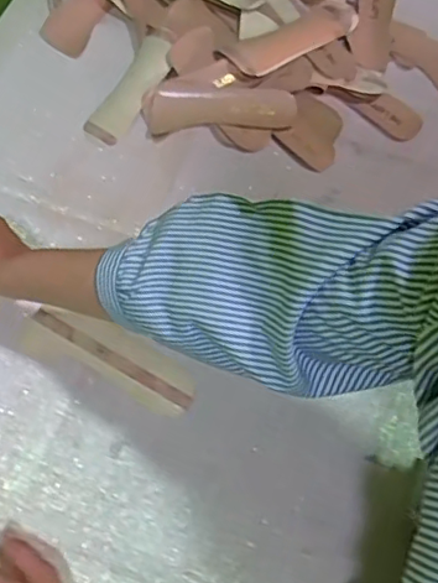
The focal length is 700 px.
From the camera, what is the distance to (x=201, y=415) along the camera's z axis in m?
0.601

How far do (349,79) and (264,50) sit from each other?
0.095m

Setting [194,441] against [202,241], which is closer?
[202,241]

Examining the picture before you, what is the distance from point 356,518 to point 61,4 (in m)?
0.608

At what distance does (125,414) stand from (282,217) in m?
0.270

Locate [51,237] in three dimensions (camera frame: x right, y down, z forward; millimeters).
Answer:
(-162, -53, 665)

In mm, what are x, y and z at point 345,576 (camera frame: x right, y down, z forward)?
(92, 205, 567)

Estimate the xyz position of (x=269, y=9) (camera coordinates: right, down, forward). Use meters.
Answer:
(0.057, -0.313, 0.737)

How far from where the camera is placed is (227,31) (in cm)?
73.3

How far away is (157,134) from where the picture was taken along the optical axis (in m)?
0.701

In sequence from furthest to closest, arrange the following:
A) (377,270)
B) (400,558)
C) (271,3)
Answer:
(271,3)
(400,558)
(377,270)

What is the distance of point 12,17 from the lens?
755 mm

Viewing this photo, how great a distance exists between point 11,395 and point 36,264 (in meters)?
0.144

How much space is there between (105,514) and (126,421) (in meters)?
0.070

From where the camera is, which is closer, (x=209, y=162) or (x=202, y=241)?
(x=202, y=241)

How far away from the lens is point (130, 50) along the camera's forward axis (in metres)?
0.757

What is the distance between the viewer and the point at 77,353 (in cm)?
60.6

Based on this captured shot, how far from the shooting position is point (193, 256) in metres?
0.434

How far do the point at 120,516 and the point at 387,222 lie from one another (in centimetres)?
33.9

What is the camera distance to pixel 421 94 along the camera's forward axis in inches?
29.12

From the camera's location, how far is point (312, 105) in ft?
2.365

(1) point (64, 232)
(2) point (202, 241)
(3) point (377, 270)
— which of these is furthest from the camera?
(1) point (64, 232)

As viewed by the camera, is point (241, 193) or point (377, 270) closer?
point (377, 270)
